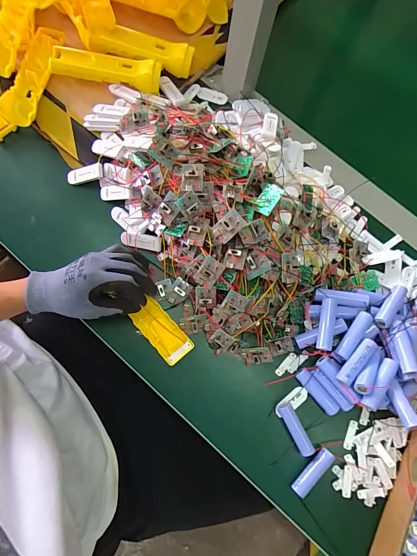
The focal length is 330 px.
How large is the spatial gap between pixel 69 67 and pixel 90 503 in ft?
2.072

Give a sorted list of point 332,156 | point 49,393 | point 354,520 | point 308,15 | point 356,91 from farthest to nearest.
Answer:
point 356,91
point 308,15
point 332,156
point 49,393
point 354,520

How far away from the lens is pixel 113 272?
1.261 feet

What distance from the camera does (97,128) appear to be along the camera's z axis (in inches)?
18.59

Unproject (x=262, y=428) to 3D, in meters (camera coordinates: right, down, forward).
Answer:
(0.070, 0.200, 0.427)

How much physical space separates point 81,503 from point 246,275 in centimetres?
40.0

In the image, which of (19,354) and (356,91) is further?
(356,91)

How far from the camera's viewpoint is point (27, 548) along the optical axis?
11.04 inches

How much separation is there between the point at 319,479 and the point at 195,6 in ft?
2.268

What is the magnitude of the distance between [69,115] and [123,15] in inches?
7.28

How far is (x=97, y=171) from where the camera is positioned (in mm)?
459

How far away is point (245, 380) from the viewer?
17.43 inches

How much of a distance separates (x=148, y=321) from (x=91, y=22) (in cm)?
43.5

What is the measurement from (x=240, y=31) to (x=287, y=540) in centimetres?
132.3

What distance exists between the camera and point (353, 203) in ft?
1.644

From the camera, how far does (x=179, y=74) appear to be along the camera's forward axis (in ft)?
1.670

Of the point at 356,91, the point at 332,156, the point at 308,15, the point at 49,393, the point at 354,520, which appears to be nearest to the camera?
the point at 354,520

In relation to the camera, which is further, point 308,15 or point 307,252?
point 308,15

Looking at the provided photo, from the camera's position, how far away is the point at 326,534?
0.402 m

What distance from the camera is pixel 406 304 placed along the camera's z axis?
45.2 cm

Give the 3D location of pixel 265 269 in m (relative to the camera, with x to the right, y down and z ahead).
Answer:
(0.068, -0.009, 0.407)

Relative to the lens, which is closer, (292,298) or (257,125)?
(292,298)

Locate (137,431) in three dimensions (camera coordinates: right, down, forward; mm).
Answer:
(-142, 306, 620)
